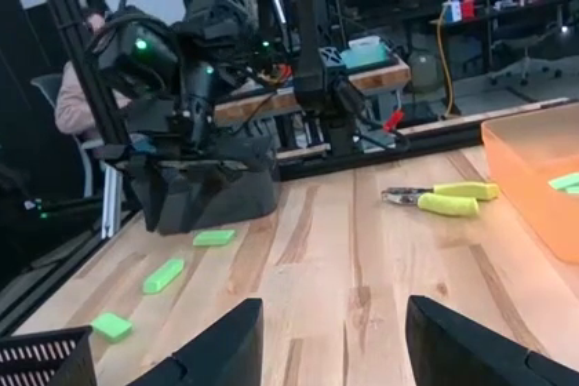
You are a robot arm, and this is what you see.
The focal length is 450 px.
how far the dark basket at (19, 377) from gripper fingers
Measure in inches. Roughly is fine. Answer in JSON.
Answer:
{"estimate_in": 14}
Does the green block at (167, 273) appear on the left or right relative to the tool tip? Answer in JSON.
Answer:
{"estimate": "left"}
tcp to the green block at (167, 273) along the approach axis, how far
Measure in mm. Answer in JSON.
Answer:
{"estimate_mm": 384}
